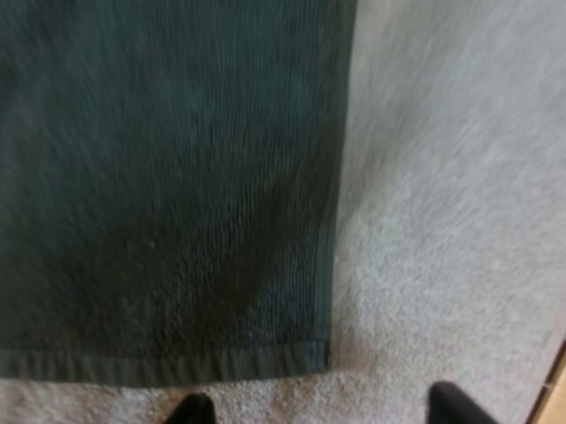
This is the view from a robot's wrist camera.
Please determine how far apart the point at (224, 383) and the mat at (195, 194) are. (in inches) Format: JSON

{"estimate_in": 3.2}

Quick check: how far is the point at (302, 233) from the point at (227, 161) in inches? Format: JSON

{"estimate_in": 1.7}

Let me know whether the mat at (195, 194) is farther from the camera than 5.4 inches. Format: JSON

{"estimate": true}

Taking 20 inches as the threshold, is the point at (227, 161) beyond it from the camera? Format: JSON

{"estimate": false}

Let me know the depth of the point at (302, 233). (in inches) Format: JSON

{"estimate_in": 9.0}

From where this photo was taken, how far away is the point at (57, 73) in inches? Format: JSON

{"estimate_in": 8.6}

Checking: how far is the point at (184, 367) from the point at (57, 73) in inches? Format: JSON

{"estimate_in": 5.2}

